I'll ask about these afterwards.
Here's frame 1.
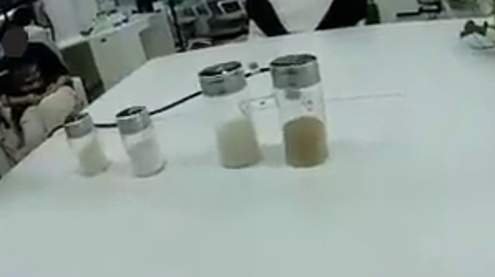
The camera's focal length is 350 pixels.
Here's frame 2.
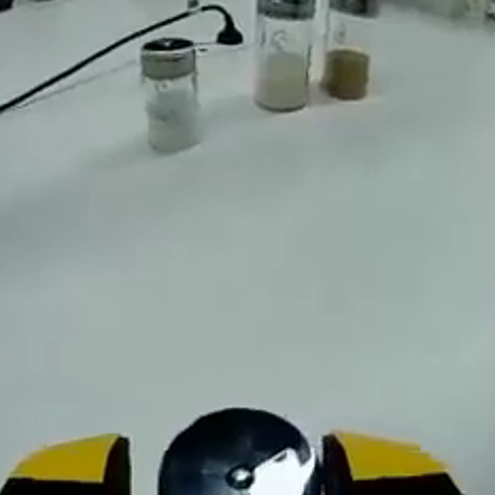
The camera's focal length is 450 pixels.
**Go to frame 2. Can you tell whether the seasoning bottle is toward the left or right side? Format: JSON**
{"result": "left"}

